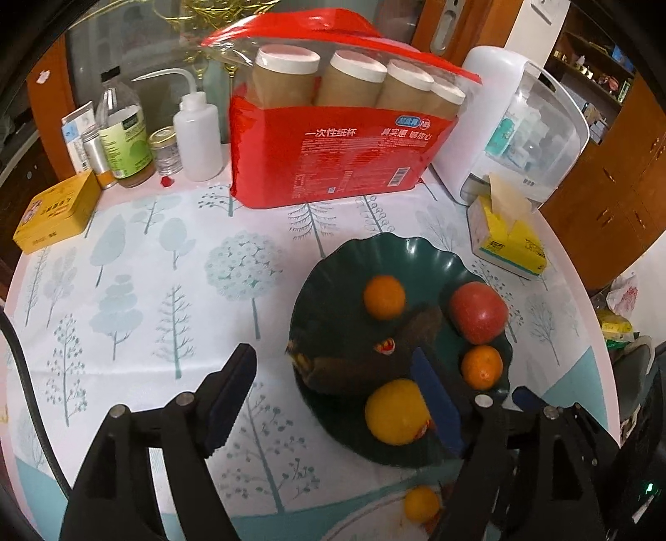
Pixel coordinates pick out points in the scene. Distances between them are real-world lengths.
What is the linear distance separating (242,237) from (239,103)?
15.1 centimetres

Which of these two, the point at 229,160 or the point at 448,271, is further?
the point at 229,160

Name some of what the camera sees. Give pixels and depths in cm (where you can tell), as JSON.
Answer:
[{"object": "dark green plate", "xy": [375, 254], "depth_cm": 27.7}, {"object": "yellow tin", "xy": [54, 212]}]

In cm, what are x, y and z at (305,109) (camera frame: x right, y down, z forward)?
(-2.2, -15.0, 18.5)

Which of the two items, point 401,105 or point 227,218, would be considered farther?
point 227,218

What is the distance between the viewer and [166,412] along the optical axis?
0.062 meters

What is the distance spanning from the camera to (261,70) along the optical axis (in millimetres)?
147

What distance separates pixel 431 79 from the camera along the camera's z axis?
200 millimetres

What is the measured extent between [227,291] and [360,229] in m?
0.176

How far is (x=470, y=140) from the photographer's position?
297 mm

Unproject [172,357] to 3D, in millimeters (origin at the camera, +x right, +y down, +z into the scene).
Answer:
(-148, 70, 197)

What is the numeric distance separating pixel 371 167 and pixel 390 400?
261mm

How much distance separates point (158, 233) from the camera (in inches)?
10.27

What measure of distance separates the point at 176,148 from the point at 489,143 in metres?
0.477

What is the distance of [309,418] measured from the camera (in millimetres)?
197

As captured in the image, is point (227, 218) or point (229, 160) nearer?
point (227, 218)

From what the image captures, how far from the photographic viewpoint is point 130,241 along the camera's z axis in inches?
9.71

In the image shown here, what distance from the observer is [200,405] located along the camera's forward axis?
0.070 m
